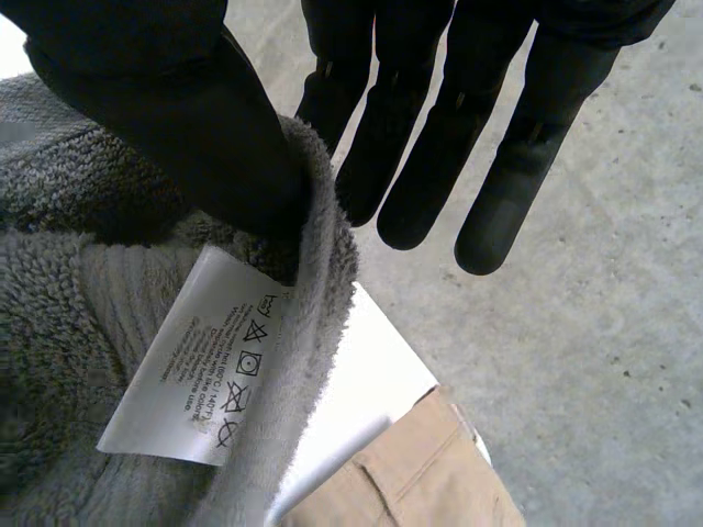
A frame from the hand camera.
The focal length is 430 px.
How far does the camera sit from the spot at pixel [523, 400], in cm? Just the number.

59.1

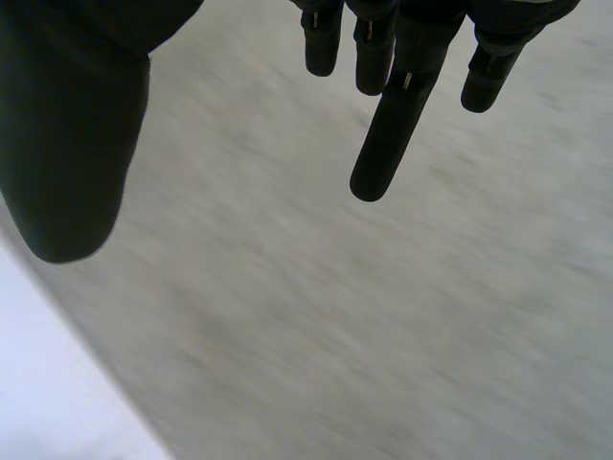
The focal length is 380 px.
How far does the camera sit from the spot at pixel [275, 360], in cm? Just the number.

57.7

